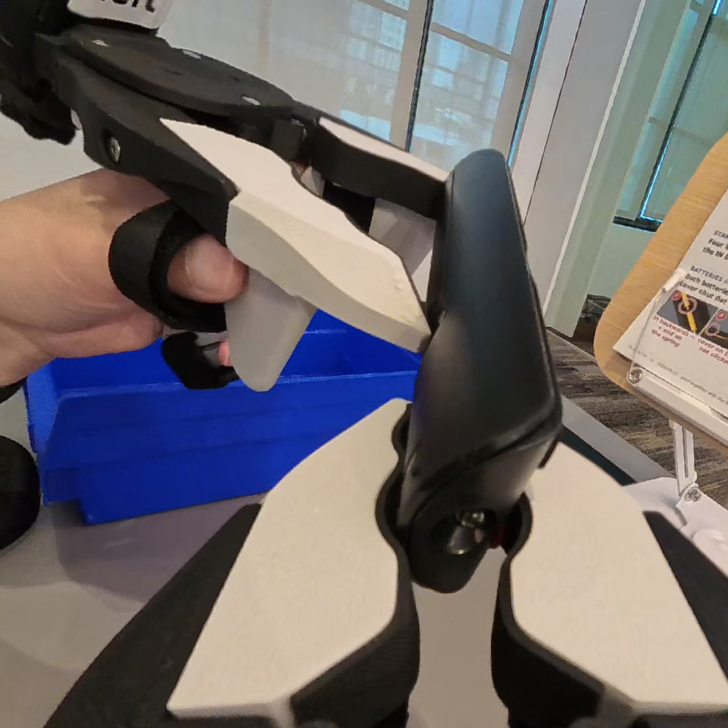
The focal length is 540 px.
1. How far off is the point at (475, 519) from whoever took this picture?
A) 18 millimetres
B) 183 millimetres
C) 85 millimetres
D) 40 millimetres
C)
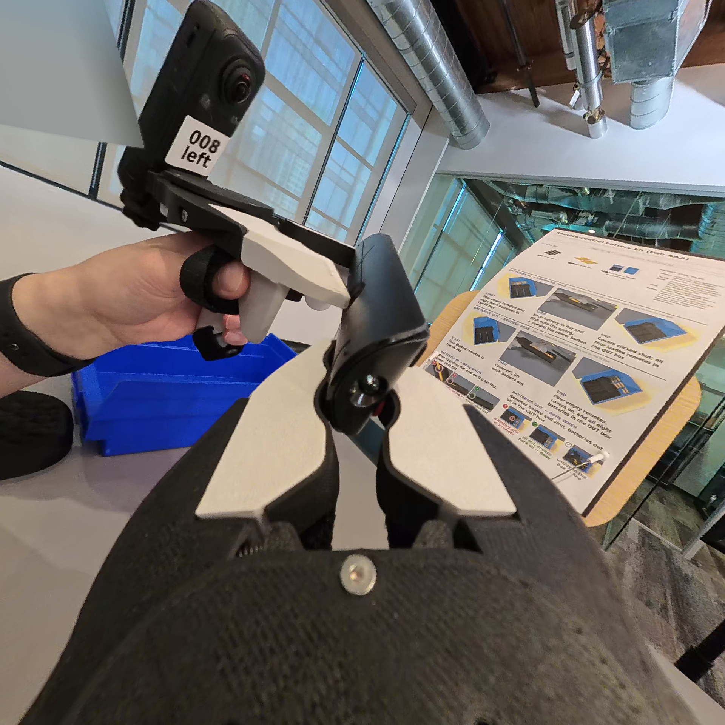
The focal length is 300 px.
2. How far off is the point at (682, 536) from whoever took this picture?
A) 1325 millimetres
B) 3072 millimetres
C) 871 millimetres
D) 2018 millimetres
B)
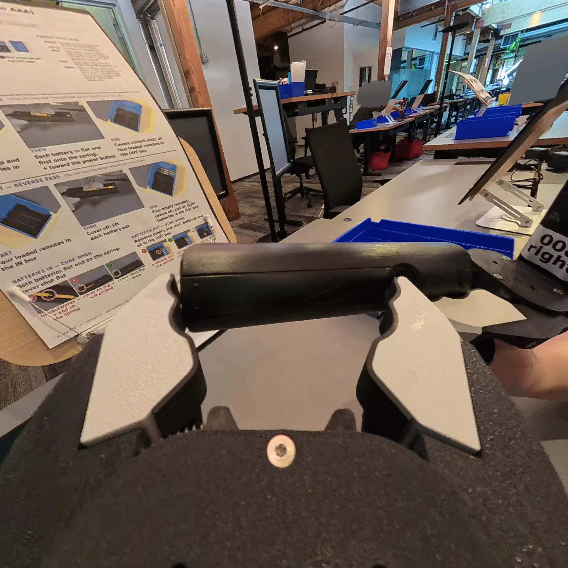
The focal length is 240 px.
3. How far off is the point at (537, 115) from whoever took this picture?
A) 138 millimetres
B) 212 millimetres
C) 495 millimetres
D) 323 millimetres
C)
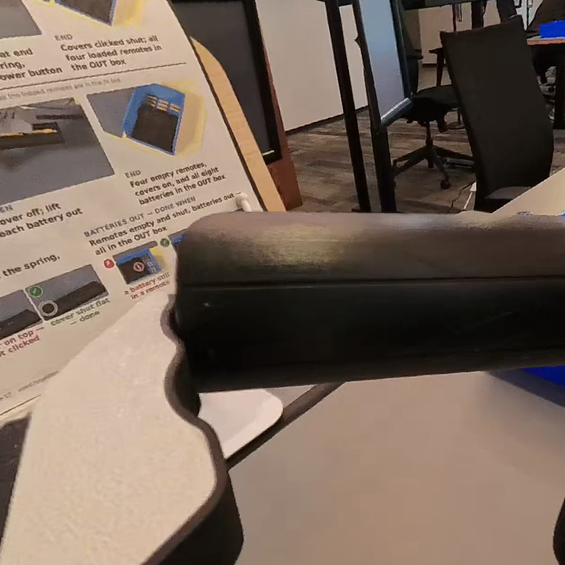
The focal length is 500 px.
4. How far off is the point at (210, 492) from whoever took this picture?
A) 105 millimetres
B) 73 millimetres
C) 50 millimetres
B)
